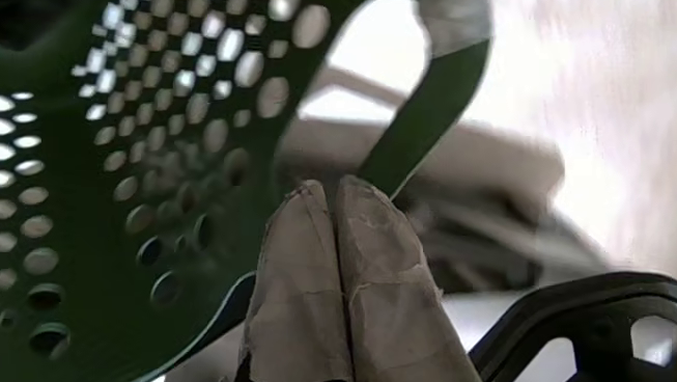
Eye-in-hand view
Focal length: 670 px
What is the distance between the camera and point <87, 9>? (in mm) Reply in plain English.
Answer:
The photo places point <87, 9> at a depth of 494mm.
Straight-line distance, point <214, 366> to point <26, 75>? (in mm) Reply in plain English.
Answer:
The straight-line distance between point <214, 366> and point <26, 75> is 255mm.
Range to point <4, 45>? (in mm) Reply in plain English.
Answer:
Point <4, 45> appears at a camera distance of 483mm.
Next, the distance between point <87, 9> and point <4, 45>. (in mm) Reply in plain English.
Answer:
distance from point <87, 9> to point <4, 45> is roughly 65mm
